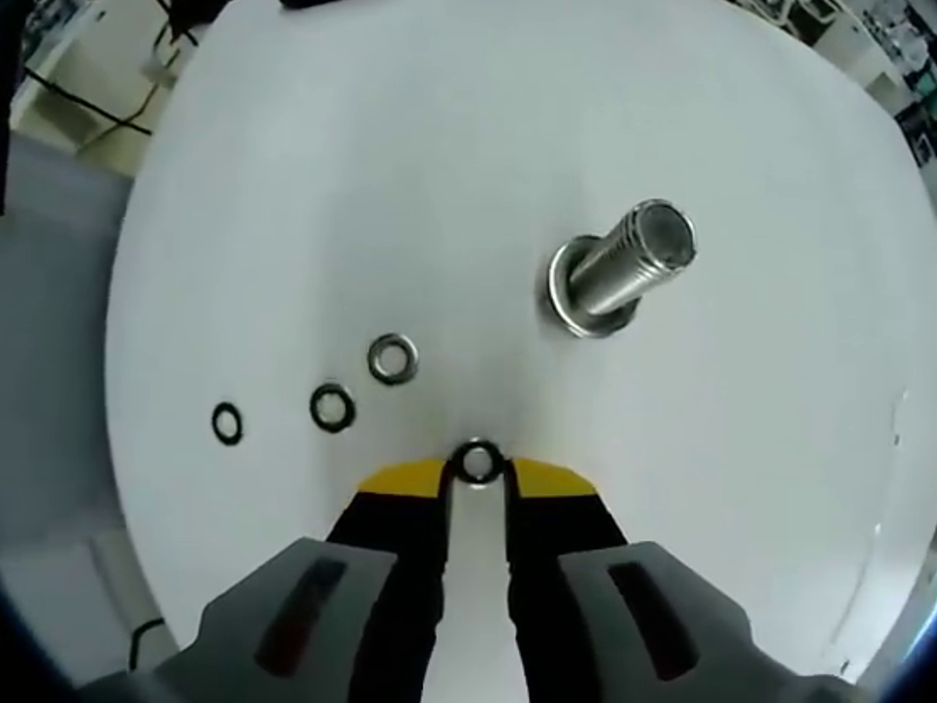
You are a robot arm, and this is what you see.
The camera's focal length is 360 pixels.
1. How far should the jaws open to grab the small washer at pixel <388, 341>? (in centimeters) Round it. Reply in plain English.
In reality, the small washer at pixel <388, 341> is 2 centimeters wide.
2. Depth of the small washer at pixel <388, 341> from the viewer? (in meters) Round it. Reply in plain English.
From the viewpoint of this photo, the small washer at pixel <388, 341> is 0.13 meters away.
